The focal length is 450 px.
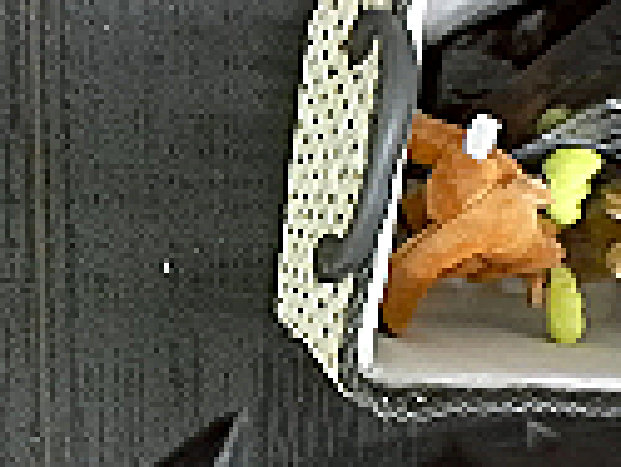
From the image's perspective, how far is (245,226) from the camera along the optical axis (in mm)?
385

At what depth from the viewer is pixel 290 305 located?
13.65 inches

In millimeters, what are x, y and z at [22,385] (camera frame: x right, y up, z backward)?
(-227, -119, -341)

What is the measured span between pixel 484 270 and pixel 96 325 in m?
0.322

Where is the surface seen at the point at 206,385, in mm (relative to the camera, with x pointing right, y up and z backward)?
(-92, -133, -386)

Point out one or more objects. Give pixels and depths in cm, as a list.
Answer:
- black loop handle (380, 136): 19.3 cm
- orange plush toy (474, 216): 29.9 cm
- cream woven basket (330, 186): 29.7 cm

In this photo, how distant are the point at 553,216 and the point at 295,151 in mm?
221

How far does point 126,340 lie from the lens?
36.2 cm

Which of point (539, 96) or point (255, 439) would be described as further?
point (255, 439)

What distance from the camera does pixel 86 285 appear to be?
1.148 ft

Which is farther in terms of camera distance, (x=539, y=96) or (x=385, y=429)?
(x=385, y=429)

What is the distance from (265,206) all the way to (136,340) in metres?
0.156

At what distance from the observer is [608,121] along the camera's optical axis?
1.014 ft

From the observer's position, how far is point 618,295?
0.460 metres

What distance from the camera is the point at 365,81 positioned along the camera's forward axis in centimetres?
26.3

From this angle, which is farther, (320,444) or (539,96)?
(320,444)

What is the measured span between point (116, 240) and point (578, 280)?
39.3cm

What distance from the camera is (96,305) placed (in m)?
0.353
